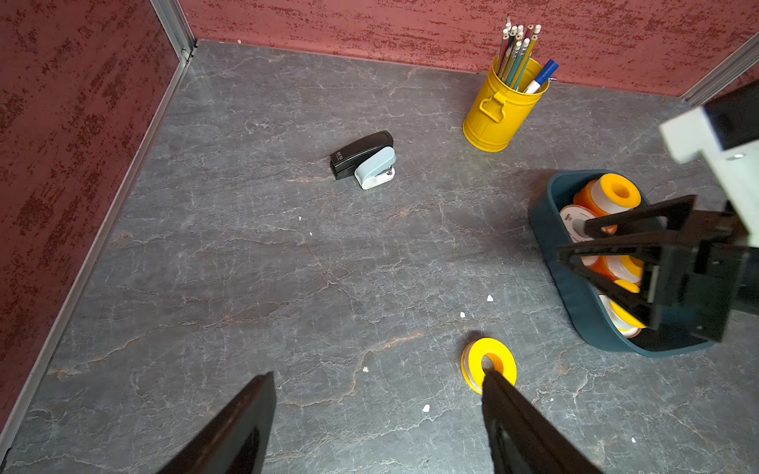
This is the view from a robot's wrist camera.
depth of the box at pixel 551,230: 38 cm
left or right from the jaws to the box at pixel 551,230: right
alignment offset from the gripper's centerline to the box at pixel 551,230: right: 25 cm and down: 8 cm
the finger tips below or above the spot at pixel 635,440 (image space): above
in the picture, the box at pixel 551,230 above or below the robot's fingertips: above
